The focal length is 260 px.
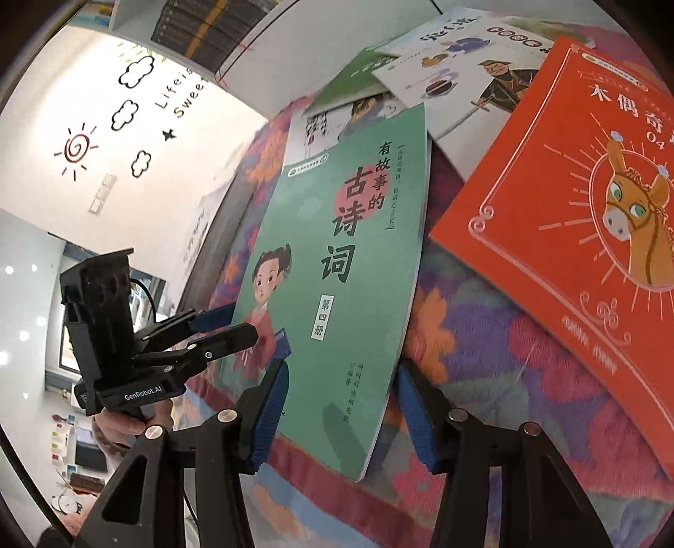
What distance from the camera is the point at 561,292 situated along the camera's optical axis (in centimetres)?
6.8

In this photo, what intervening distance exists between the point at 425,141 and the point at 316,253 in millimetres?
101

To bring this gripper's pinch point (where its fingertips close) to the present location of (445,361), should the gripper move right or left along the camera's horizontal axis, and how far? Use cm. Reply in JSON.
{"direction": "right", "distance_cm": 4.3}

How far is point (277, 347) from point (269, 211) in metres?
0.138

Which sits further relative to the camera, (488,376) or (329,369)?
(329,369)

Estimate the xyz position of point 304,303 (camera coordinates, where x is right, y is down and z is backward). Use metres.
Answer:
(-0.023, 0.003, -0.166)

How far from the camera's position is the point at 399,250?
12.8 centimetres

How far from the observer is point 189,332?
21.7cm

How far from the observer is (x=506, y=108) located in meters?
0.096

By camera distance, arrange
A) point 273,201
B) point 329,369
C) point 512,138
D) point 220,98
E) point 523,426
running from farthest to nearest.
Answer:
1. point 220,98
2. point 273,201
3. point 329,369
4. point 512,138
5. point 523,426

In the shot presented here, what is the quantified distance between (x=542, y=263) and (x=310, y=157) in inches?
8.76

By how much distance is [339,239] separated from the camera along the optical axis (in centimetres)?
16.0

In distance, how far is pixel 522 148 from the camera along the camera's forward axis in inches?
3.26

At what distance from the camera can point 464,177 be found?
0.374 feet

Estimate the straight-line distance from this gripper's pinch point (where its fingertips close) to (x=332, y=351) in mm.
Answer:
14

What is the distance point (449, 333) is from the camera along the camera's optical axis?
0.104 meters

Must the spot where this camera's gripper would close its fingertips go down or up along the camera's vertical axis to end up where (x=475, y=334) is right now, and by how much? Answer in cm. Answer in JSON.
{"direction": "up", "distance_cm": 2.2}

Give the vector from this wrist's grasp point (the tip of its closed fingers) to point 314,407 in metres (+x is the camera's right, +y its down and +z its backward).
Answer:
(-0.016, 0.025, -0.008)

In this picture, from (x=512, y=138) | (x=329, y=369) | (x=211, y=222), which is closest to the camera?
(x=512, y=138)

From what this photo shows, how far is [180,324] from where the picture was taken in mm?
210

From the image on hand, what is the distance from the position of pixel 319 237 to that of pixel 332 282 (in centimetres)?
3.9

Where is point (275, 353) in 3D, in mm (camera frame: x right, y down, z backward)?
(-44, 37, -172)

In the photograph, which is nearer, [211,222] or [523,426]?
[523,426]

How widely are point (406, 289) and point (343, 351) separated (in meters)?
0.046

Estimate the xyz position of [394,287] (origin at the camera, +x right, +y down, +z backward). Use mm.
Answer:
(27, -6, -124)

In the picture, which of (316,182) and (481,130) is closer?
(481,130)

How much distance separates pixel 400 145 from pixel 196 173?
5.546 feet
